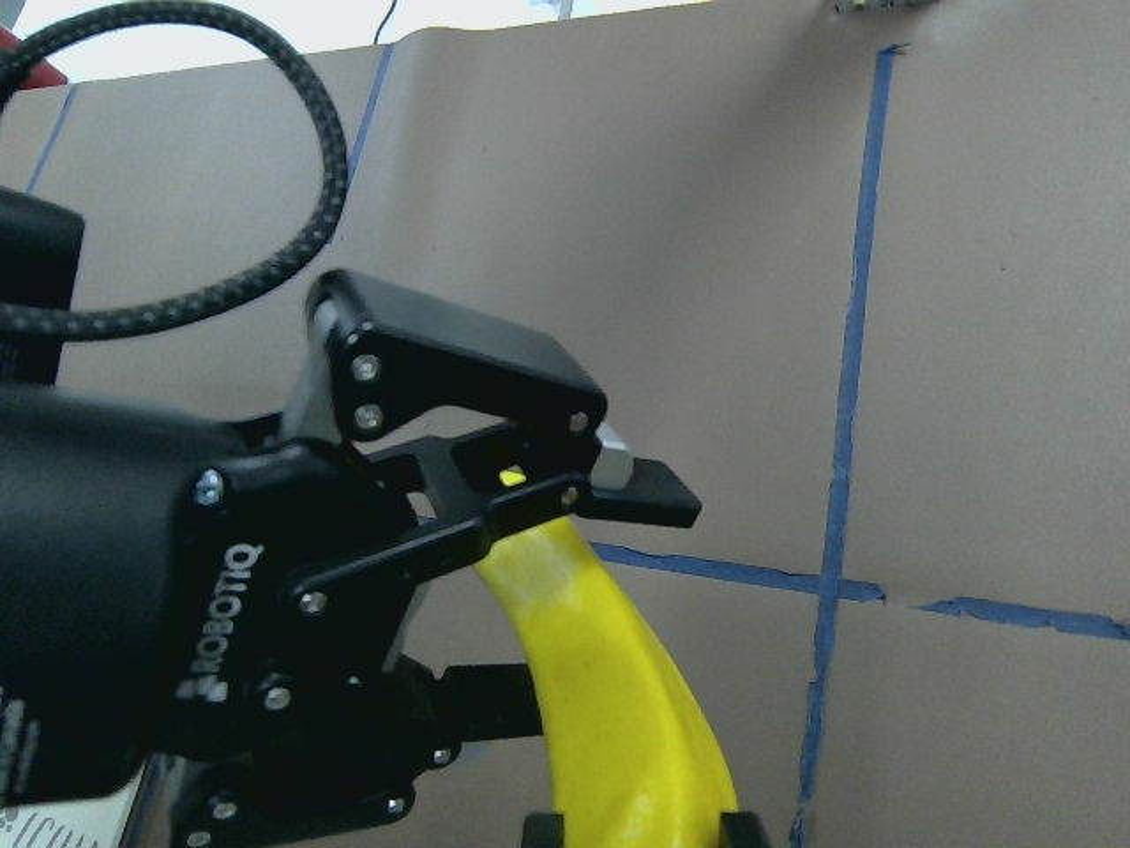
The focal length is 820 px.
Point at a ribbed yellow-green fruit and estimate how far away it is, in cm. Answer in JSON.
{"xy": [641, 776], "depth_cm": 15.2}
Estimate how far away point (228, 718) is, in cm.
16.8
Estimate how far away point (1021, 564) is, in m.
0.393
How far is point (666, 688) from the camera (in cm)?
17.1
